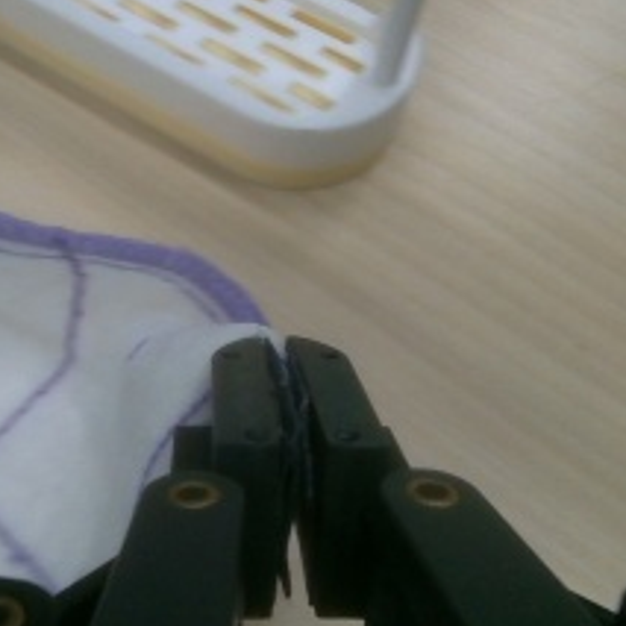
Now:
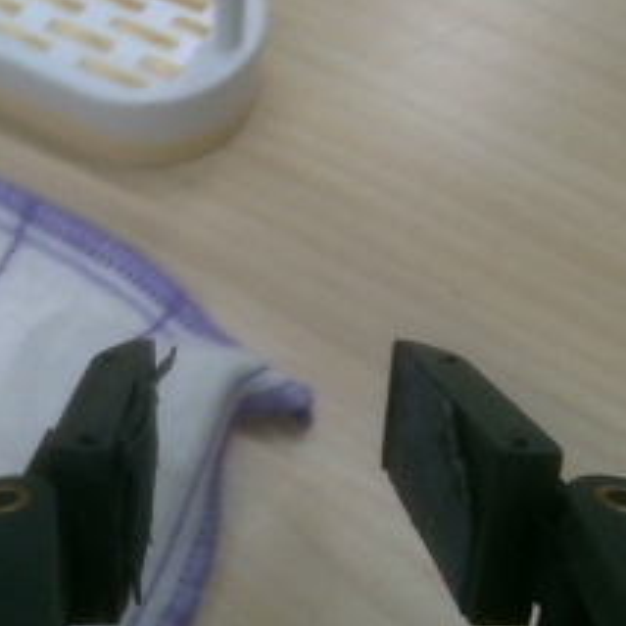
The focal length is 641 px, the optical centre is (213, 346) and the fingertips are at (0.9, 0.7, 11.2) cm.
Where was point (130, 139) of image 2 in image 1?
[272, 162]
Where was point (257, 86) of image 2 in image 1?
[398, 123]
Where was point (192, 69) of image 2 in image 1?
[344, 102]
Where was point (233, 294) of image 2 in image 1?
[363, 324]
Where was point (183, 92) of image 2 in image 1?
[332, 124]
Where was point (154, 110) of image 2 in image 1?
[300, 137]
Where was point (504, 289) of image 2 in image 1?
out of view
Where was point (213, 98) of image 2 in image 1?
[360, 133]
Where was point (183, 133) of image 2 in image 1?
[324, 162]
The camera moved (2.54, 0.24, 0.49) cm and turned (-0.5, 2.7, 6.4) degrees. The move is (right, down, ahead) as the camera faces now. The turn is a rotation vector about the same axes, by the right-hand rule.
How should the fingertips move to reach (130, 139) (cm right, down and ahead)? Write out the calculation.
In image 1: (272, 162)
Lens distortion: small
Corrected for the turn = (272, 162) rotated by (0.5, -2.7, -6.4) degrees = (221, 153)
Parallax in x = 221 - 130 = 91 px
Pixels from centre = 221 - 213 = 8 px
Depth = (focal length * move right - pixels from centre * move ahead) / parallax = (641 * 2.54 - 8 * 0.49) / 91 = (1628.14 - 3.92) / 91 = 1624.22 / 91 = 17.8 cm
Right of the camera = (x - centre x) * depth / focal length = (130 - 213) * 17.8 / 641 = -2.3 cm
Down from the camera = (y - centre y) * depth / focal length = (139 - 346) * 17.8 / 641 = -5.7 cm
Offset = (right, down, depth) - fingertips = (-2.3, -5.7, 17.8) - (0.9, 0.7, 11.2) = (-3.2, -6.4, 6.6) cm
If I closed now, would that point be between the fingertips? no
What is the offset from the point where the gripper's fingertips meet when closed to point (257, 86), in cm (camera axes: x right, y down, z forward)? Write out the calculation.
In image 1: (398, 123)
Lens distortion: small
Corrected for the turn = (398, 123) rotated by (0.5, -2.7, -6.4) degrees = (340, 102)
Parallax in x = 340 - 257 = 83 px
Pixels from centre = 340 - 213 = 127 px
Depth = (focal length * move right - pixels from centre * move ahead) / parallax = (641 * 2.54 - 127 * 0.49) / 83 = (1628.14 - 62.23) / 83 = 1565.91 / 83 = 18.9 cm
Right of the camera = (x - centre x) * depth / focal length = (257 - 213) * 18.9 / 641 = 1.3 cm
Down from the camera = (y - centre y) * depth / focal length = (86 - 346) * 18.9 / 641 = -7.7 cm
Offset = (right, down, depth) - fingertips = (1.3, -7.7, 18.9) - (0.9, 0.7, 11.2) = (0.4, -8.4, 7.7) cm
If I closed now, would that point be between the fingertips? no
